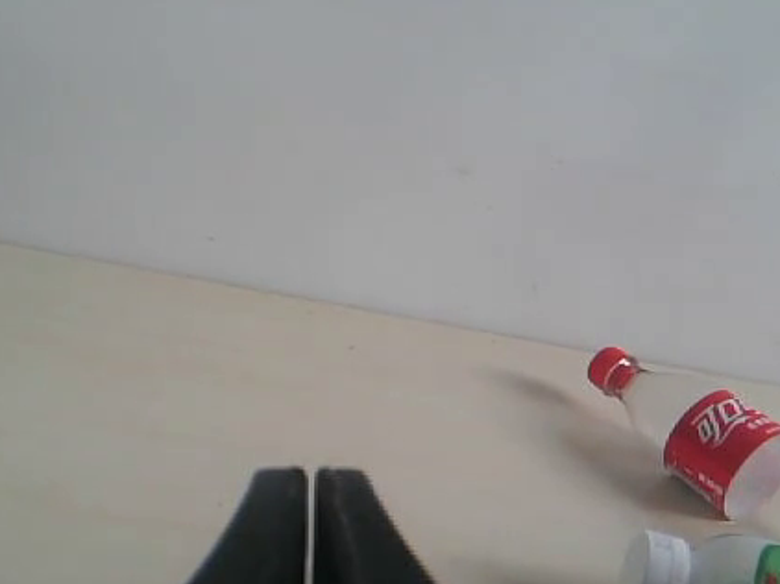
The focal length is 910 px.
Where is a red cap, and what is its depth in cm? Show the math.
Position in the image: (612, 370)
Edges: (596, 387), (626, 352)
Apparent span = sqrt((626 - 596)^2 + (387 - 352)^2) = 46 px
True span ≈ 3.1 cm
Distance from the camera = focal length * true span / apparent span = 910 * 3.1 / 46 = 61.3 cm
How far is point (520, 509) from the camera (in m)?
0.512
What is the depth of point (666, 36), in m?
0.618
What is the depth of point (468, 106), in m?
0.638
